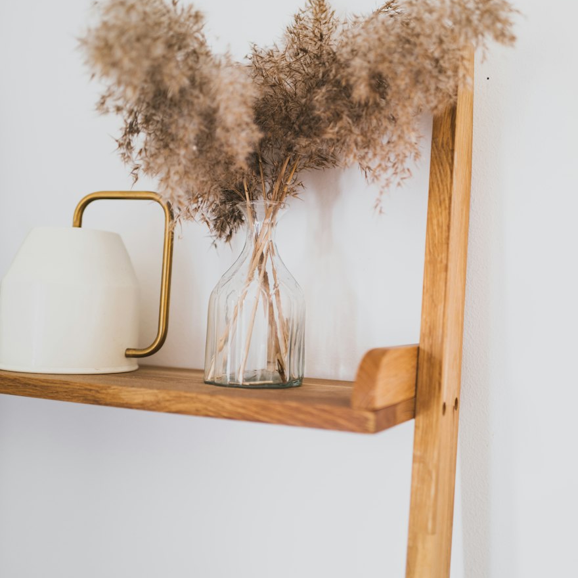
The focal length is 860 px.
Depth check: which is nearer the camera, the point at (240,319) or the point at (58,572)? The point at (240,319) is closest.
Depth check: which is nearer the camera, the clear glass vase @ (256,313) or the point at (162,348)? The clear glass vase @ (256,313), it seems.
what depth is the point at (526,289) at Around 0.817 m.
